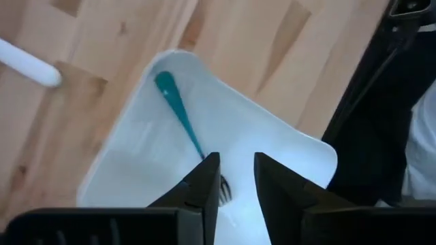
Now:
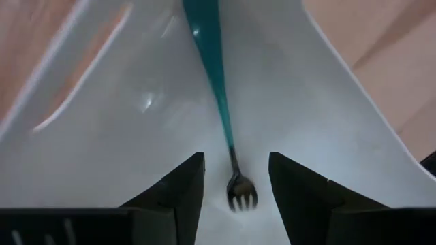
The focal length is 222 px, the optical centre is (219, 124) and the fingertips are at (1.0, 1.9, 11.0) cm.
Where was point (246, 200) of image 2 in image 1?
[224, 195]
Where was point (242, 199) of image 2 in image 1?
[221, 194]
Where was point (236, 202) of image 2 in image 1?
[219, 197]
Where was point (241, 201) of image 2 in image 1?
[221, 196]
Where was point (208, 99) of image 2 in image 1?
[178, 129]
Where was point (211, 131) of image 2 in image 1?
[185, 152]
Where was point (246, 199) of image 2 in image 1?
[224, 194]
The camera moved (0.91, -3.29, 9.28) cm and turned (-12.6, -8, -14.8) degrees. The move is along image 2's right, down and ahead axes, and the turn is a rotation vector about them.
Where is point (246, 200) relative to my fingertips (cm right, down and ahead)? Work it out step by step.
In image 1: (224, 195)
Lens distortion: small
Without the rotation = (224, 195) rotated by (12.6, 8, 14.8) degrees = (243, 148)
Disparity in y = 148 − 200 = -52 px
Pixels from centre = 148 − 124 = 24 px
Depth = (focal length × move down − pixels from centre × move ahead) / disparity = (222 × (-3.29) − 24 × 9.28) / (-52) = (-730.38 − 222.72) / (-52) = -953.1 / (-52) = 18.3 cm
Right of the camera = (x − centre x) × depth / focal length = (246 − 219) × 18.3 / 222 = 2.2 cm
Down from the camera = (y − centre y) × depth / focal length = (200 − 124) × 18.3 / 222 = 6.3 cm
Offset = (right, down, depth) − fingertips = (2.2, 6.3, 18.3) − (1.0, 1.9, 11.0) = (1.2, 4.4, 7.3) cm
Would the fingertips close on that exact spot? no
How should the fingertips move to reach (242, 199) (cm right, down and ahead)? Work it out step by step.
In image 1: (221, 194)
Lens distortion: small
Without the rotation = (221, 194) rotated by (12.6, 8, 14.8) degrees = (240, 146)
Disparity in y = 146 − 199 = -53 px
Pixels from centre = 146 − 124 = 22 px
Depth = (focal length × move down − pixels from centre × move ahead) / disparity = (222 × (-3.29) − 22 × 9.28) / (-53) = (-730.38 − 204.16) / (-53) = -934.54 / (-53) = 17.6 cm
Right of the camera = (x − centre x) × depth / focal length = (242 − 219) × 17.6 / 222 = 1.8 cm
Down from the camera = (y − centre y) × depth / focal length = (199 − 124) × 17.6 / 222 = 5.9 cm
Offset = (right, down, depth) − fingertips = (1.8, 5.9, 17.6) − (1.0, 1.9, 11.0) = (0.8, 4.0, 6.6) cm
Would the fingertips close on that exact spot? no
